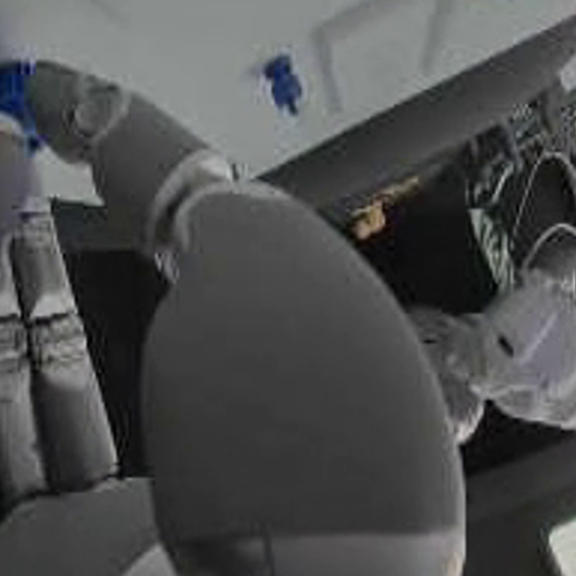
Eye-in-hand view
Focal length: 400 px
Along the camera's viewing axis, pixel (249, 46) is 6.0 in out.
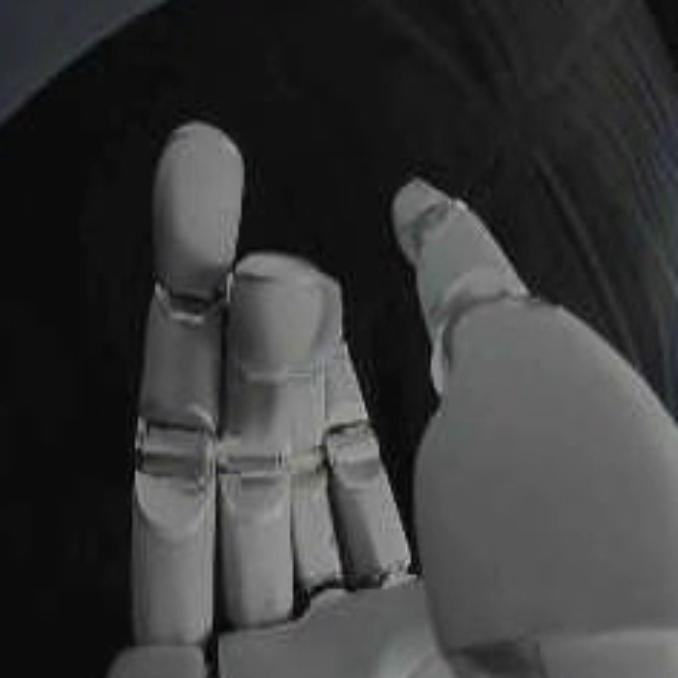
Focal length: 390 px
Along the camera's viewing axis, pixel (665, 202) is 52.6 in out.
